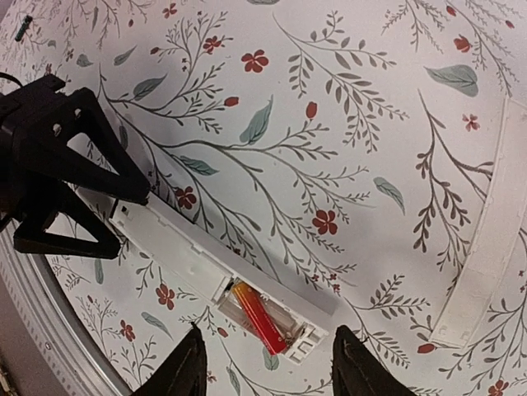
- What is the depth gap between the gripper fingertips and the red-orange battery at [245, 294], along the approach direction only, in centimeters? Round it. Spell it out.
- four centimetres
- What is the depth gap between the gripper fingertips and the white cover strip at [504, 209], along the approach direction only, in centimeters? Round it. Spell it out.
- four centimetres
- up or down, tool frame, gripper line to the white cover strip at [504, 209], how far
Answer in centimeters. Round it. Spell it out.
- three centimetres up
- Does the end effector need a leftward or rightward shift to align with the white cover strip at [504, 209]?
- right
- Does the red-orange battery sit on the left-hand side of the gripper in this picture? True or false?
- true
